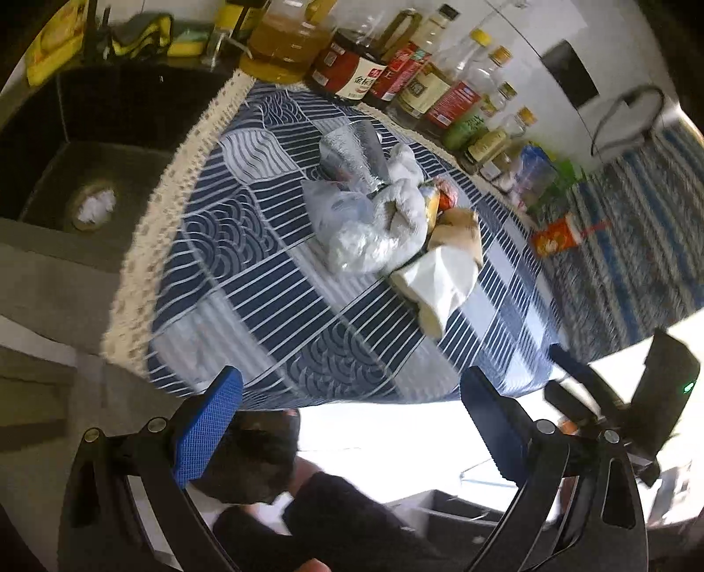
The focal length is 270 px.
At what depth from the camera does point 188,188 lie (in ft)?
0.658

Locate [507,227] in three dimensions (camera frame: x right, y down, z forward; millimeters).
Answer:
(337, -143, 513)

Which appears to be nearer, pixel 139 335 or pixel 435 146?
pixel 139 335

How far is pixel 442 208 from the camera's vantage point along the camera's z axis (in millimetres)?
342

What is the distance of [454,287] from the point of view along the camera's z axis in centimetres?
27.9

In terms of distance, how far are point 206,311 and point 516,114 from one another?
22.93 inches

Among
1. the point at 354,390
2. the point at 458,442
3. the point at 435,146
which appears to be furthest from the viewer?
the point at 458,442

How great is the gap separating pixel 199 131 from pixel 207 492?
60.4cm

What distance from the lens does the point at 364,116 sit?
1.261 ft

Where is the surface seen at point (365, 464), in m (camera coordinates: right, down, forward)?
(0.058, 0.759, 1.031)

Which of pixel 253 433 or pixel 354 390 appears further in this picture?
pixel 253 433

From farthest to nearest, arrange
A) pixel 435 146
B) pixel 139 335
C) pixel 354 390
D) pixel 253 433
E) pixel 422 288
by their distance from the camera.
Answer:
pixel 253 433, pixel 435 146, pixel 422 288, pixel 354 390, pixel 139 335

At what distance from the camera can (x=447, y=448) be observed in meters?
1.261

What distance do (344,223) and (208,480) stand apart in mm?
557

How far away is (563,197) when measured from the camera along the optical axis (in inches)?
24.34

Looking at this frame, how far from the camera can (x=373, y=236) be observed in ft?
0.762

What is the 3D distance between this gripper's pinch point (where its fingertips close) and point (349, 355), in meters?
0.105

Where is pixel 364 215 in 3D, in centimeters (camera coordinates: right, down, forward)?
(1.1, -7.0, 23.9)

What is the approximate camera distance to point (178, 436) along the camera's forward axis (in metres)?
0.064

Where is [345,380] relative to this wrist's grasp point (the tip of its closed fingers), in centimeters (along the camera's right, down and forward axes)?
(-0.6, 4.0, 9.4)

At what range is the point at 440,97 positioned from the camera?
1.266 feet

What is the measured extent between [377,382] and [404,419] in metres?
1.113

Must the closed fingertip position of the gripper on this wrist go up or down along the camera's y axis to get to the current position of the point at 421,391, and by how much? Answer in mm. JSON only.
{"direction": "down", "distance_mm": 68}

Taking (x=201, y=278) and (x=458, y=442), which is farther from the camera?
(x=458, y=442)

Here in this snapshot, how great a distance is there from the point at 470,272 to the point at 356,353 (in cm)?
15.3

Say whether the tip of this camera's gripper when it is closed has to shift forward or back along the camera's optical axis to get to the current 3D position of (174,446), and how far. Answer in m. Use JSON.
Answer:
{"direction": "back", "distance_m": 0.070}

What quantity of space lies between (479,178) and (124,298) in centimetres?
65.0
